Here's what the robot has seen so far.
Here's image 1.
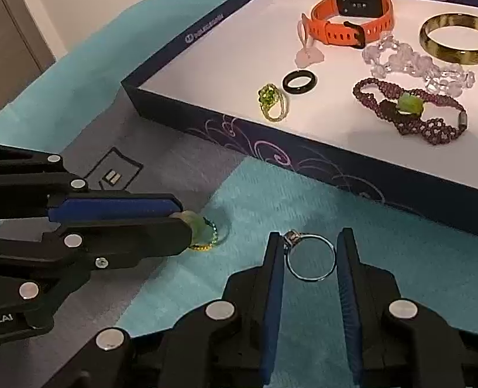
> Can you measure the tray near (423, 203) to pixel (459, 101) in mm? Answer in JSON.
{"answer_mm": 84}
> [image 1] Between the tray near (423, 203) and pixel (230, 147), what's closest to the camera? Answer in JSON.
{"answer": "tray near (423, 203)"}
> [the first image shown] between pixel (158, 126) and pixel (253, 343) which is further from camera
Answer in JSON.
{"answer": "pixel (158, 126)"}
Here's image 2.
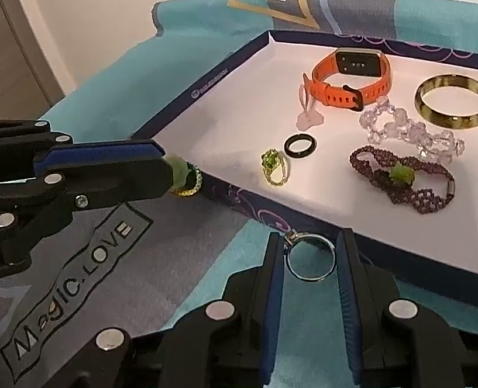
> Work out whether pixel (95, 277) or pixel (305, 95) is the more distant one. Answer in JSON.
{"answer": "pixel (305, 95)"}
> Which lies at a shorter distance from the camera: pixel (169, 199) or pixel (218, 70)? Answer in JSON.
{"answer": "pixel (169, 199)"}
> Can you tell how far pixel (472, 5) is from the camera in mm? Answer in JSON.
{"answer_mm": 247}
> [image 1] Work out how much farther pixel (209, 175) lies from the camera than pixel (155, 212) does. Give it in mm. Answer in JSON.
{"answer_mm": 49}
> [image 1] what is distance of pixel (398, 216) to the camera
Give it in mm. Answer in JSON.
{"answer_mm": 147}
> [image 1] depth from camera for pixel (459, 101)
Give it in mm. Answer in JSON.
{"answer_mm": 170}
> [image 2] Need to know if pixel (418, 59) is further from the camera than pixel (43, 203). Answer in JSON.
{"answer": true}
